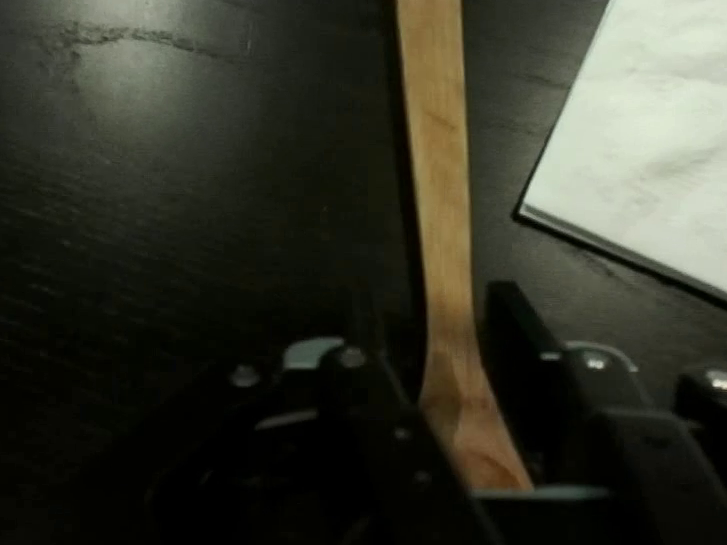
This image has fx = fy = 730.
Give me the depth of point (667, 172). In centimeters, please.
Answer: 21.2
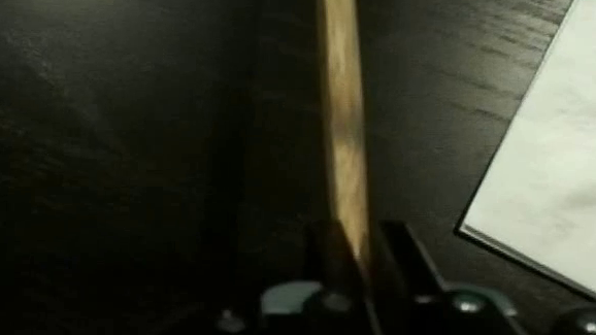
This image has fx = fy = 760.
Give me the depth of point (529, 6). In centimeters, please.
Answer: 27.9
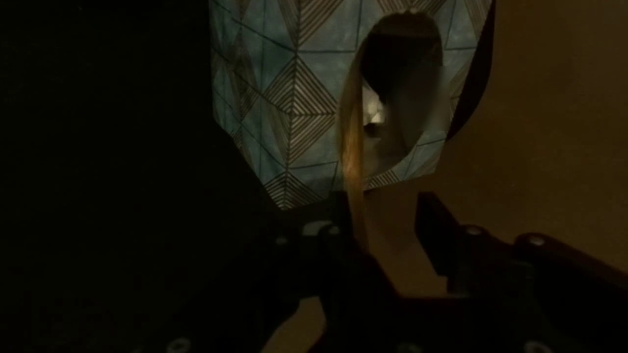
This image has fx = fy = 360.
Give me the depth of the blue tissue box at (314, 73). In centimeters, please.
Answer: 15.4
